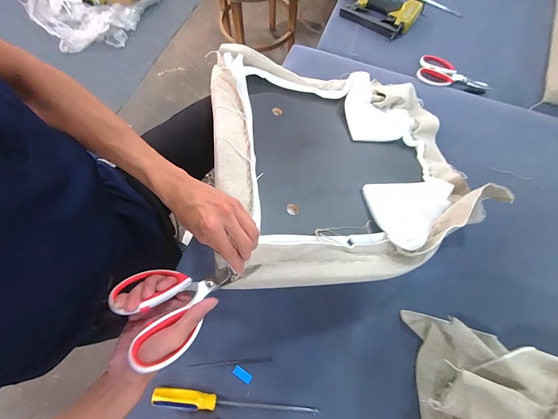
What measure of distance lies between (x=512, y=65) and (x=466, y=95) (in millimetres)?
188

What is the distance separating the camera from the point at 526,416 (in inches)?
15.05

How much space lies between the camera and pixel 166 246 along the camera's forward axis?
49.1cm

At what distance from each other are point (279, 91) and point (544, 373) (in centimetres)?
62.7

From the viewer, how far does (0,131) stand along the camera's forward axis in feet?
0.736

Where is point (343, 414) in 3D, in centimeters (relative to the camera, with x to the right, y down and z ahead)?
(11.3, 36.4, 52.9)

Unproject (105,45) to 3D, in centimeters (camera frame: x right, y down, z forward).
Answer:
(-112.6, -106.9, 174.5)

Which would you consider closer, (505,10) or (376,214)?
(376,214)

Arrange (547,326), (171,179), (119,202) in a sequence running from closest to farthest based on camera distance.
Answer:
(171,179) → (119,202) → (547,326)

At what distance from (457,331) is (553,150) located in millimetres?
483

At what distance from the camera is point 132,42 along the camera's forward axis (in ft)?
5.664

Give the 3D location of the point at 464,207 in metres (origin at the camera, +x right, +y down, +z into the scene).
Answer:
(0.313, -0.006, 0.505)

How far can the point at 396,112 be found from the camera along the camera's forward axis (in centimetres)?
64.5

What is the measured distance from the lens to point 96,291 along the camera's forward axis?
14.35 inches

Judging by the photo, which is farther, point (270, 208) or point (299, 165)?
point (299, 165)

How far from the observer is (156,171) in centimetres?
35.7

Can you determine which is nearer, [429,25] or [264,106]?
[264,106]

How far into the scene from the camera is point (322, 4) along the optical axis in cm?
178.7

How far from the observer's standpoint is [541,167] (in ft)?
2.170

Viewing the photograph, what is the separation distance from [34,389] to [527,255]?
2.879 ft

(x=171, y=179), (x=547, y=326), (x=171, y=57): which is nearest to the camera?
(x=171, y=179)

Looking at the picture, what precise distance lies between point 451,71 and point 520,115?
192 mm

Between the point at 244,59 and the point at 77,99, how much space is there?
34.3 centimetres
